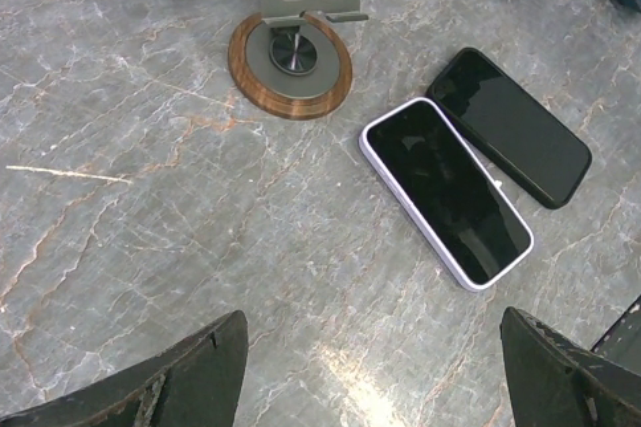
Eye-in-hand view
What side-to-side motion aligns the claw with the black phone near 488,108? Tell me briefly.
9.2 centimetres right or so.

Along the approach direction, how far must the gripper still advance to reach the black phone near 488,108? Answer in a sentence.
It's 28.9 centimetres.

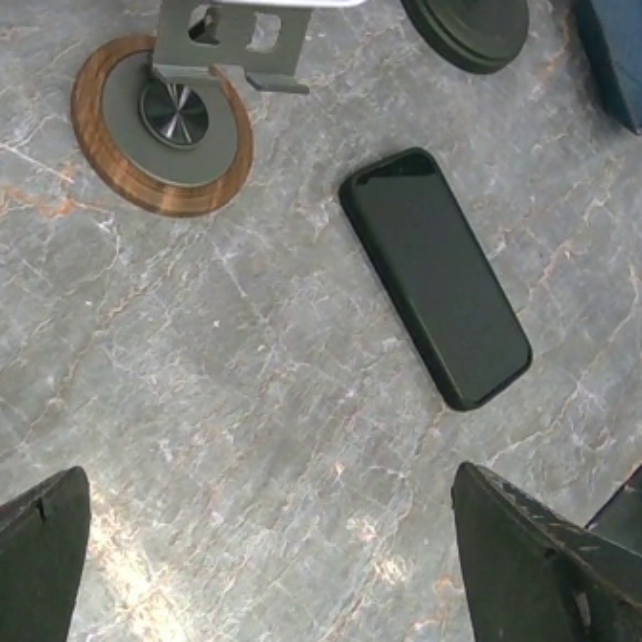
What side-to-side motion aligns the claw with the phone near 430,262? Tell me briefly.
8.9 centimetres right or so.

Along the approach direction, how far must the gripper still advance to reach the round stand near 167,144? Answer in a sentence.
It's 23.4 centimetres.

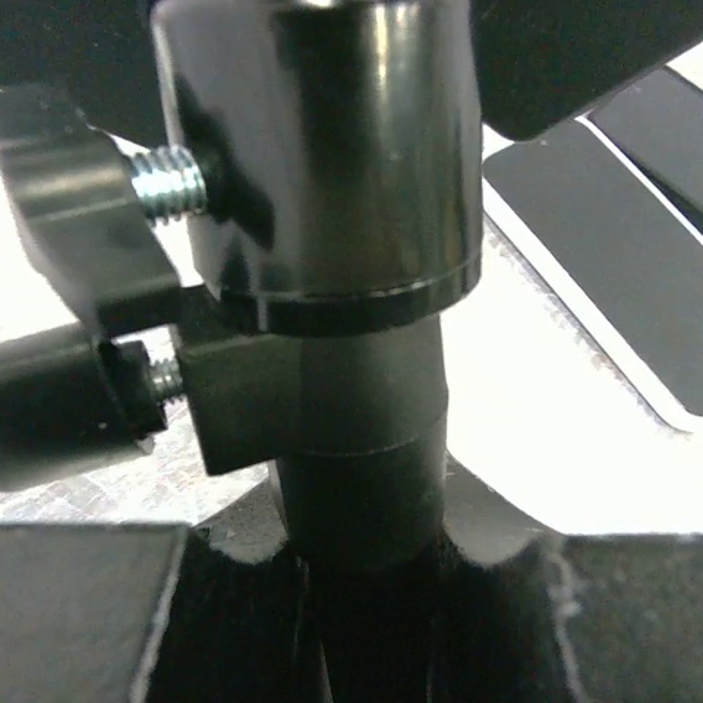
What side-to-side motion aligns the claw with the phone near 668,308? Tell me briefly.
12.3 centimetres right or so.

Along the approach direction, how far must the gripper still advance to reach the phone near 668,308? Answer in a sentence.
It's 8.8 centimetres.

